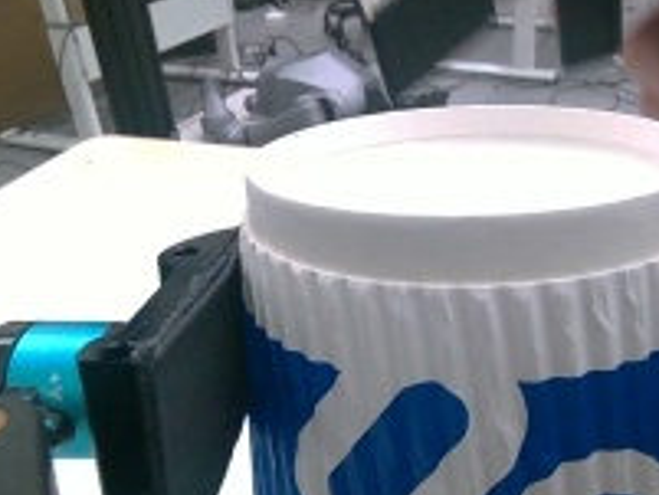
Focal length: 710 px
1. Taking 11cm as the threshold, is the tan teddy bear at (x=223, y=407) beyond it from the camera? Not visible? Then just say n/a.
n/a
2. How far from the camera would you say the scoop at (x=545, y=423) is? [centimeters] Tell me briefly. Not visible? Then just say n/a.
n/a
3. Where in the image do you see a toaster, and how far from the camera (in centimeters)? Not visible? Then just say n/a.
n/a
4. At which pixel can you see the cup, and how far away, in centimeters? Not visible? Then just say n/a.
(x=477, y=368), 7.0cm
